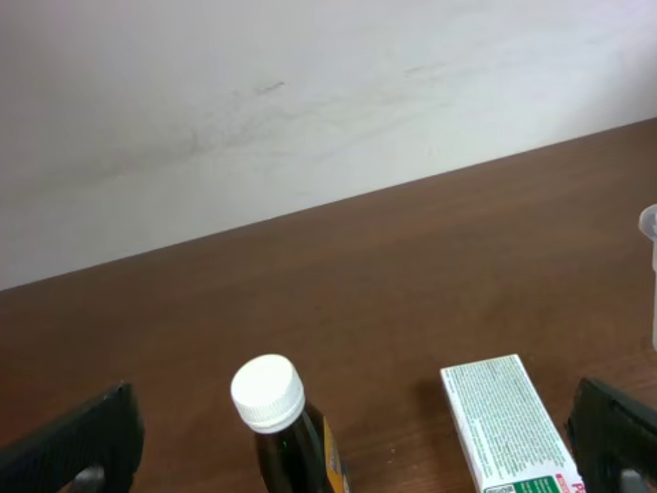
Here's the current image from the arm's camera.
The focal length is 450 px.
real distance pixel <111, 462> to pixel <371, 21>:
56 cm
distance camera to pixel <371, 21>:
54 cm
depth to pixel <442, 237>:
48 cm
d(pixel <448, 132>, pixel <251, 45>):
28 cm
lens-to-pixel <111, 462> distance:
9 cm
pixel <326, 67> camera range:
57 cm
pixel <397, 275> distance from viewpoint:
44 cm
